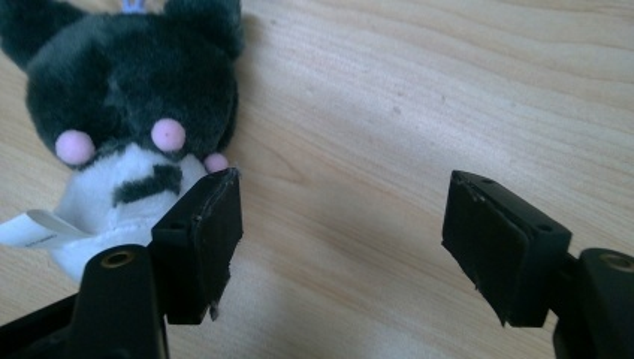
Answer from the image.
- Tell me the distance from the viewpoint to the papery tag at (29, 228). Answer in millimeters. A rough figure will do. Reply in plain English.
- The estimated depth of the papery tag at (29, 228) from the camera is 82 mm.
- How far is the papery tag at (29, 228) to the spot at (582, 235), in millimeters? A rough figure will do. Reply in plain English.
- The distance separating the papery tag at (29, 228) and the spot at (582, 235) is roughly 204 mm.
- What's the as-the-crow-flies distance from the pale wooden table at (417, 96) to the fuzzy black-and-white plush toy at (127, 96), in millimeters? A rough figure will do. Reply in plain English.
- A straight line from the pale wooden table at (417, 96) to the fuzzy black-and-white plush toy at (127, 96) would be 118 mm long.
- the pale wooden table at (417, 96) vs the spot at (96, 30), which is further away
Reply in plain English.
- Of the pair the pale wooden table at (417, 96) and the spot at (96, 30), the one farther out is the pale wooden table at (417, 96).
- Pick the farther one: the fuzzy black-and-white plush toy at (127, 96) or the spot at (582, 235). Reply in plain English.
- Of the pair the fuzzy black-and-white plush toy at (127, 96) and the spot at (582, 235), the one farther out is the spot at (582, 235).
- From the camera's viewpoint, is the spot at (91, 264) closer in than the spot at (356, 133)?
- Yes
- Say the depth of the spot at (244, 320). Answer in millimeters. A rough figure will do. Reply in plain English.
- The range from the camera to the spot at (244, 320) is 141 mm.
